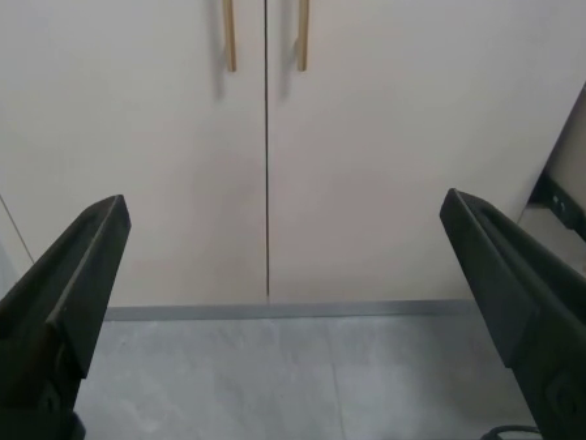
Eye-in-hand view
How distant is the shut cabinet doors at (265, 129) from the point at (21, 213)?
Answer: 0.404 metres.
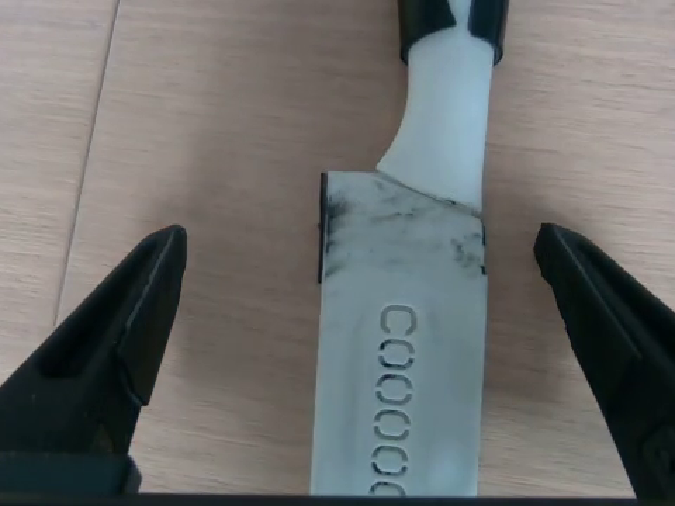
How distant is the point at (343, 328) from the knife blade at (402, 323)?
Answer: 0.015 metres.
